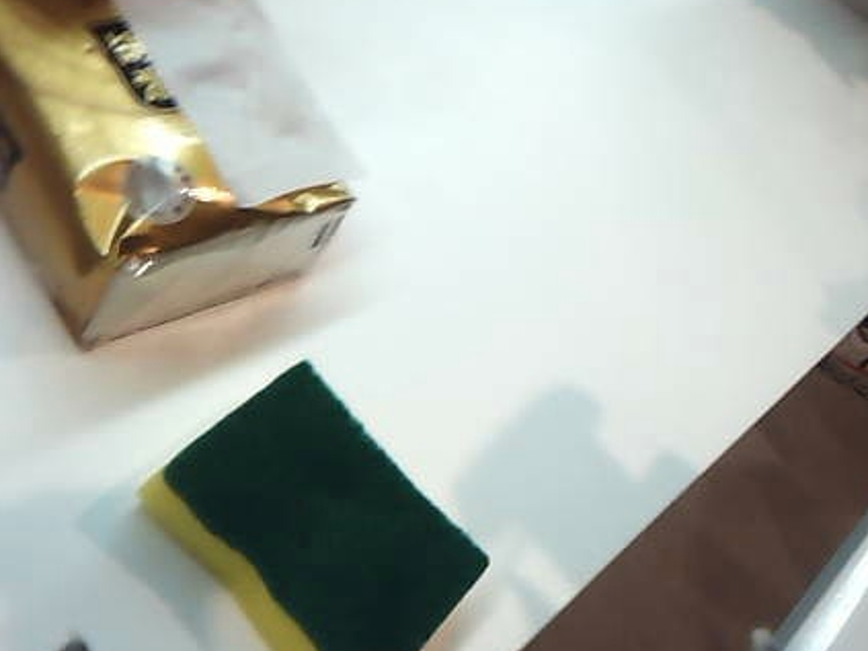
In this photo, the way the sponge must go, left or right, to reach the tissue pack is left.
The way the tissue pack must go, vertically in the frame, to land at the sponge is down.
